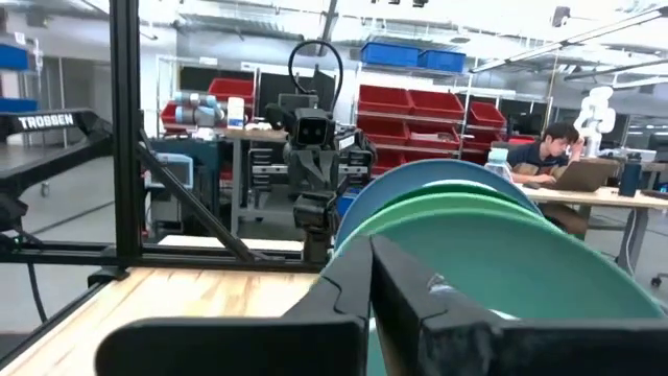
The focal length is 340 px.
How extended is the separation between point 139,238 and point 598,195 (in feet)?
8.468

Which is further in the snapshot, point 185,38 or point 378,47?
point 185,38

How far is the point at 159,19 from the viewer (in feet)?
11.892

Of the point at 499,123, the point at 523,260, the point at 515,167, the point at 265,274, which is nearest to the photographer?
the point at 523,260

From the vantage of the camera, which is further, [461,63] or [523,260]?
[461,63]

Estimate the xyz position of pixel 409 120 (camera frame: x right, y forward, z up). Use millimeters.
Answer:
(700, 3242, 660)

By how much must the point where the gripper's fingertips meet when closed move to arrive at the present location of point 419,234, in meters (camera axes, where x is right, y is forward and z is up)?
(0.042, 0.108, -0.011)

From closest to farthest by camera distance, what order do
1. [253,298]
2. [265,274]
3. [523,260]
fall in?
[523,260] → [253,298] → [265,274]

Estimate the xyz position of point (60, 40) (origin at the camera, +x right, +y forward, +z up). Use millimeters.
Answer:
(-3200, 3831, 1716)

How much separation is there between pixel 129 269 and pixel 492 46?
4.407m

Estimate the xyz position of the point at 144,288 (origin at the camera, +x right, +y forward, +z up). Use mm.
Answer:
(-325, 562, -168)

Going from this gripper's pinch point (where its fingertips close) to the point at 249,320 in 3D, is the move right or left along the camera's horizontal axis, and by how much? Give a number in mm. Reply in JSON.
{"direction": "left", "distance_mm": 20}

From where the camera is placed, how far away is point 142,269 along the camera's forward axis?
2.062 ft

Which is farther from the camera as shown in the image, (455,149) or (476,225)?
(455,149)

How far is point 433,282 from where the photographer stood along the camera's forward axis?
0.072 m

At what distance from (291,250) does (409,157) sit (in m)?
2.761

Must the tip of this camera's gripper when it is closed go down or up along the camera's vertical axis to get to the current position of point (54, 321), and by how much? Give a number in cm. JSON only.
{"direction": "down", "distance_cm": 16.4}

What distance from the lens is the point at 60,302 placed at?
595 mm

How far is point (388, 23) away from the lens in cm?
358.2

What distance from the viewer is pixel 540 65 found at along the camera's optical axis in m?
4.248

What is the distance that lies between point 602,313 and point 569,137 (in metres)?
2.717

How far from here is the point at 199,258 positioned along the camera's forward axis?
659 mm

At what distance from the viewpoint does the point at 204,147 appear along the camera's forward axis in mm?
2327

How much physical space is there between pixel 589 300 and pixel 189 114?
98.89 inches

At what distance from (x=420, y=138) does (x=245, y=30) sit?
2267 mm

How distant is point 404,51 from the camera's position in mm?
3159

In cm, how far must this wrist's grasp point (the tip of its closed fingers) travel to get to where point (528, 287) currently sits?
14.7
